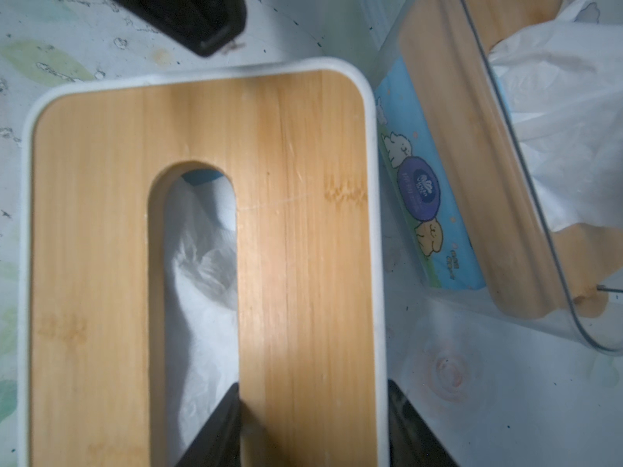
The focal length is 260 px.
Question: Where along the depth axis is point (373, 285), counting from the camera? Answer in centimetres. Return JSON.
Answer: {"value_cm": 8.4}

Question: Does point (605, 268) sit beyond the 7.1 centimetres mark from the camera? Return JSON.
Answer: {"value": true}

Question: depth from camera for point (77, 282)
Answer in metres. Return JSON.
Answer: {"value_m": 0.089}

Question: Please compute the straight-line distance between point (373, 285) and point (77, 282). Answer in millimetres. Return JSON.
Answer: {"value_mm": 102}

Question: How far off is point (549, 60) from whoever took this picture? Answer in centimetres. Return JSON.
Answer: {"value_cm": 12.4}

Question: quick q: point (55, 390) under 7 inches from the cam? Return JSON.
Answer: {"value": true}

